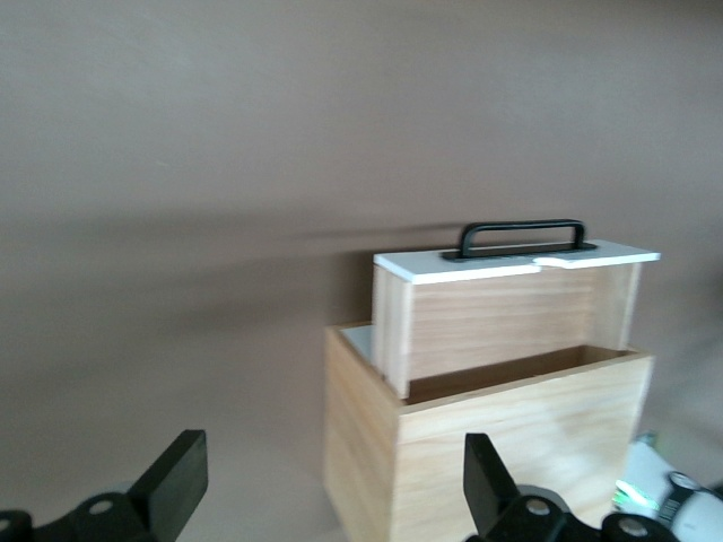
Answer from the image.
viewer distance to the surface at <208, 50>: 42 centimetres
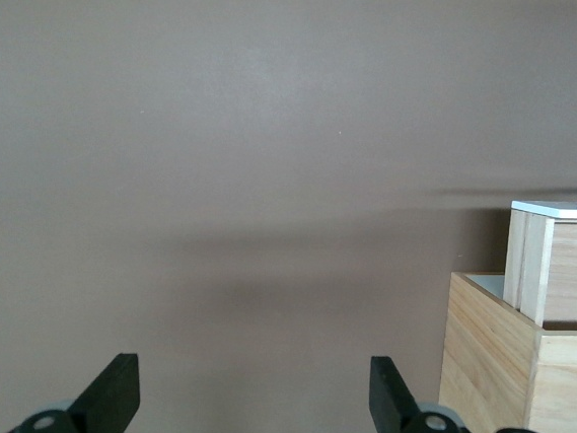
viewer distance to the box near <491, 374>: 48 centimetres
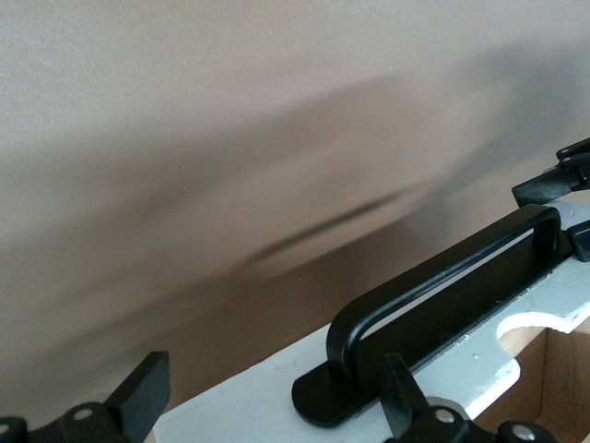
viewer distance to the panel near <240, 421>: 16 centimetres
